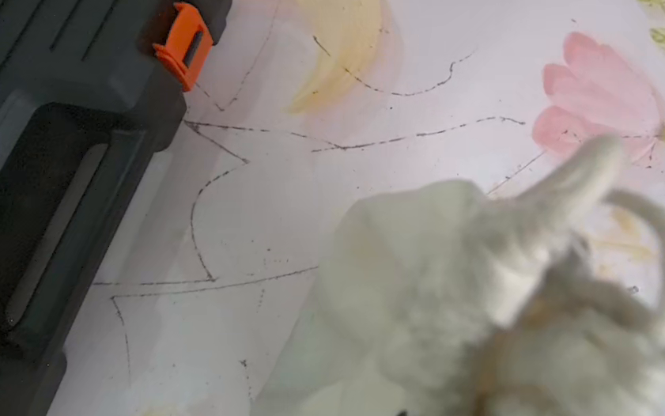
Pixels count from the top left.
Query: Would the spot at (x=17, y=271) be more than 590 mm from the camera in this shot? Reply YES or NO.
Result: NO
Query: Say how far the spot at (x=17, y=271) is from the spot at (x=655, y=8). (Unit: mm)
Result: 466
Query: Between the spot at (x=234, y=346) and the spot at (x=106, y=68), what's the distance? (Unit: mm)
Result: 163
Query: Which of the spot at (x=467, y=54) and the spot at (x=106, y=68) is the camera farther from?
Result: spot at (x=467, y=54)
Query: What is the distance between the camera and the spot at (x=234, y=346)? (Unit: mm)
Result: 345
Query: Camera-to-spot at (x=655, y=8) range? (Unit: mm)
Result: 387
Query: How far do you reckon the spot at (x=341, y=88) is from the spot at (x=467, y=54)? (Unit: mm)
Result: 99
